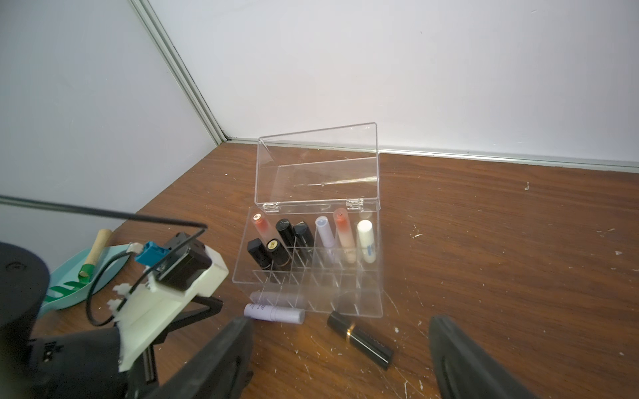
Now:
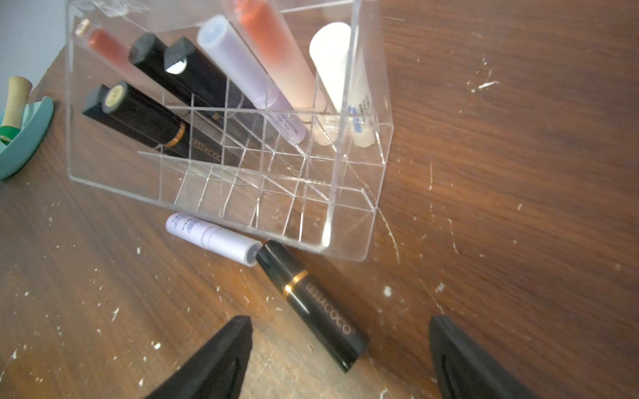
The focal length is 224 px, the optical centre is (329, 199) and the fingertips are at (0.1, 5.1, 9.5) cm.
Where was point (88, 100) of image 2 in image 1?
[252, 246]
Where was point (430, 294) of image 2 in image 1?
[416, 327]
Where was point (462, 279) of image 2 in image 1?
[428, 317]
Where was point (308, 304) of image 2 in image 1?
[360, 338]
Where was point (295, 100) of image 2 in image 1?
[344, 244]
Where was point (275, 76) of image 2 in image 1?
[340, 236]
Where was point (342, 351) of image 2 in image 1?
[383, 358]
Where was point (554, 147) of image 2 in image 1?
[448, 258]
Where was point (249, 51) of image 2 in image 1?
[331, 228]
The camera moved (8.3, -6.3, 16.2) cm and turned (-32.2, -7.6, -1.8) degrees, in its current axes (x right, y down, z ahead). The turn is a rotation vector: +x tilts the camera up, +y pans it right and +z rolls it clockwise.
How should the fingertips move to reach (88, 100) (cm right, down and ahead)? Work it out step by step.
In image 1: (252, 246)
Lens distortion: small
Corrected for the turn = (252, 246) rotated by (32.2, 7.6, 1.8) degrees = (283, 114)
Parallax in x = 283 - 88 = 195 px
Pixels from centre = 283 - 329 = -46 px
Depth = (focal length · move right - pixels from centre · move ahead) / parallax = (224 · 8.3 - (-46) · 16.2) / 195 = (1859.2 - (-745.2)) / 195 = 2604.4 / 195 = 13.4 cm
Right of the camera ≈ -14.5 cm
Down from the camera ≈ -5.5 cm
From the fingertips = (right, down, depth) - fingertips = (-14.5, -5.5, 13.4) - (0.1, 5.1, 9.5) = (-14.6, -10.6, 3.9) cm
Would the fingertips close on that exact spot? no
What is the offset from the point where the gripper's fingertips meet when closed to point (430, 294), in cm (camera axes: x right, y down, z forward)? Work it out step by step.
In image 1: (416, 327)
Lens distortion: small, but non-square pixels can throw off triangulation
Depth ≈ 12.5 cm
Right of the camera ≈ 5.6 cm
Down from the camera ≈ 5.0 cm
From the fingertips = (right, down, depth) - fingertips = (5.6, 5.0, 12.5) - (0.1, 5.1, 9.5) = (5.5, -0.1, 3.0) cm
Would the fingertips close on that exact spot? no
